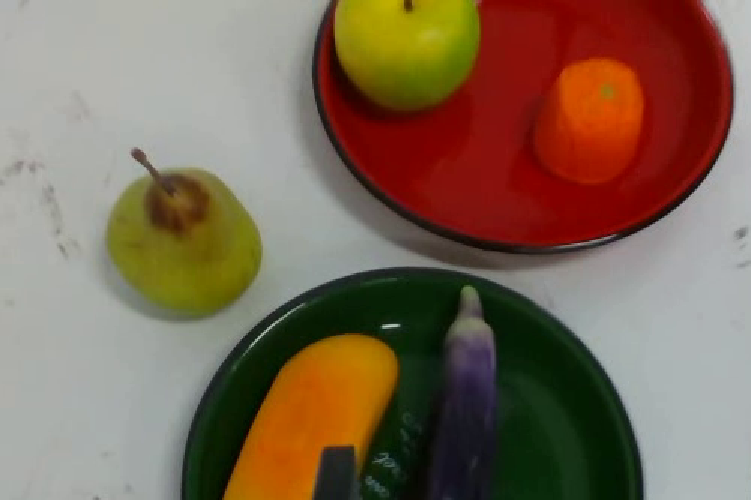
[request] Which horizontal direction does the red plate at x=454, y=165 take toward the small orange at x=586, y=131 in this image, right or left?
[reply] right
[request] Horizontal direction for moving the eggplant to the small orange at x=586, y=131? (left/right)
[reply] right
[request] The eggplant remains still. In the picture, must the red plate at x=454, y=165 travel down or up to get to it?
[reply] down
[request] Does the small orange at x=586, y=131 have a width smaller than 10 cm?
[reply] yes
